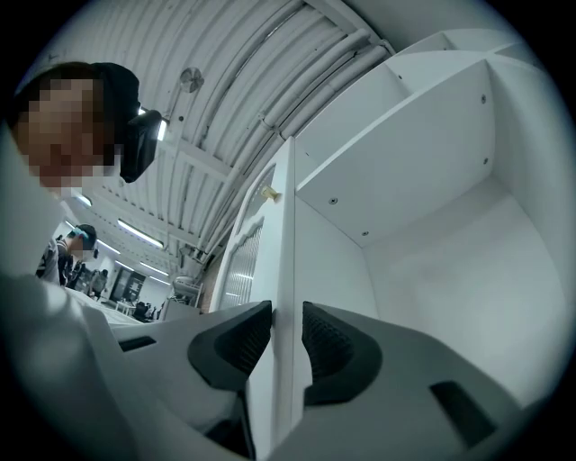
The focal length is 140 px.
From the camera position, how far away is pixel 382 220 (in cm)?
24.5

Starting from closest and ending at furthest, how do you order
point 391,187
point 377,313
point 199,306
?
point 391,187, point 377,313, point 199,306

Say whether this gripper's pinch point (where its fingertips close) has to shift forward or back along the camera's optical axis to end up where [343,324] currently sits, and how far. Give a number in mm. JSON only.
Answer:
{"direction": "back", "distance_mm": 41}

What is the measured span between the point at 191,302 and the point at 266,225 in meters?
3.187

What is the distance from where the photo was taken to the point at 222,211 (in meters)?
1.569

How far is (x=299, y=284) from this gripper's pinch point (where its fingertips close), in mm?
42

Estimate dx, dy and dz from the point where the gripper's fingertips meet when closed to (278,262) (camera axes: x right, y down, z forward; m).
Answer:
(-0.003, -0.023, 0.035)

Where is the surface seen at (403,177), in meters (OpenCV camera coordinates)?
(0.185, -0.090, 0.169)

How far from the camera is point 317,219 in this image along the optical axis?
230mm

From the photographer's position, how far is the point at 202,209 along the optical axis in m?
2.048

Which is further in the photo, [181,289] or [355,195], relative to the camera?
[181,289]

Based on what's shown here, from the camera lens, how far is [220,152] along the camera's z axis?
1.349 metres

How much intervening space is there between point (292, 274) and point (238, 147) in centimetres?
164.2

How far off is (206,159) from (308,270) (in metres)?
1.700

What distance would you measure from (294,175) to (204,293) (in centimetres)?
279.6

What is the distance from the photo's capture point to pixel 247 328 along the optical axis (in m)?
0.074

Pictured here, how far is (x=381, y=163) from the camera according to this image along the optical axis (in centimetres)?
15.9

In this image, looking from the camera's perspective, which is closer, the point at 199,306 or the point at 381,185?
the point at 381,185

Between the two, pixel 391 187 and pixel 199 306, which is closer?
pixel 391 187

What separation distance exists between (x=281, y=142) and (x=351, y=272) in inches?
41.75

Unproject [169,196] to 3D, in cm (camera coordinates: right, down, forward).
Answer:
(-197.5, -62.6, 180.2)

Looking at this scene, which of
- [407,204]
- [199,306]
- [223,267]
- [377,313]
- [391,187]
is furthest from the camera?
[199,306]

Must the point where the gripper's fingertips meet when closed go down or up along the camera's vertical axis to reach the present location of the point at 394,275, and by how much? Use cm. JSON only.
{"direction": "down", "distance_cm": 3.6}

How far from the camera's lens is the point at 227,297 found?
0.238 meters

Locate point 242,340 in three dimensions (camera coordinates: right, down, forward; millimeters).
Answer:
(-28, 65, 68)

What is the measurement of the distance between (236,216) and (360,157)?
1628 millimetres

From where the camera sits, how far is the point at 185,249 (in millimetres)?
2887
